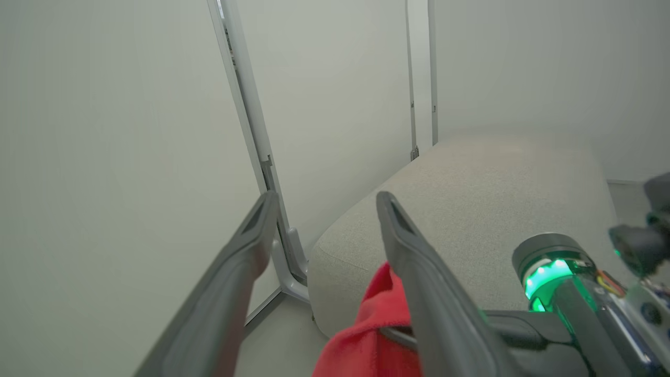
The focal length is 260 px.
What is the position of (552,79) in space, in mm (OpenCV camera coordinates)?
(897, -420, 1017)

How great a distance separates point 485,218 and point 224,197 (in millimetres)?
604

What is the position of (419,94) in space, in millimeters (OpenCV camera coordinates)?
(466, -477, 1401)

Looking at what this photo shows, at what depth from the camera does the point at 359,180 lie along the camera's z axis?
3.798 ft

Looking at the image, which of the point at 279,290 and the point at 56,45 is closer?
the point at 56,45

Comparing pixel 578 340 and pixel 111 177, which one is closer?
pixel 578 340

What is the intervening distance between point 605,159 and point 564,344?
4.582ft

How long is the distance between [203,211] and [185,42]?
0.383 metres

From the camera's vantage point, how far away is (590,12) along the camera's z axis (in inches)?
34.15

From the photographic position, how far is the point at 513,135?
39.29 inches

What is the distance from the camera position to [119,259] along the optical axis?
486 mm

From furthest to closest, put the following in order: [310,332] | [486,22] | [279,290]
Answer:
[486,22]
[279,290]
[310,332]

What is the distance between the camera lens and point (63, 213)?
1.361 feet

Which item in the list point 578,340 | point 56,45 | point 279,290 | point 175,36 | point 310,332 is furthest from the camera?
point 279,290

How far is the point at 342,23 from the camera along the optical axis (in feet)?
3.071

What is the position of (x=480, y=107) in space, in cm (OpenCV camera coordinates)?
(70.8, -36.0, 123.1)

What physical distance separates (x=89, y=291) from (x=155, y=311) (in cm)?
14.0

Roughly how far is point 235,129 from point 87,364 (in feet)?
1.874

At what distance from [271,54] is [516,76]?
1046mm

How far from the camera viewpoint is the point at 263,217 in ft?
0.292

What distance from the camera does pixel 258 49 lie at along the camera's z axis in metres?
0.681

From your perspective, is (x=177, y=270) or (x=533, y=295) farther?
(x=177, y=270)

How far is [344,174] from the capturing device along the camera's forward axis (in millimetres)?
1055
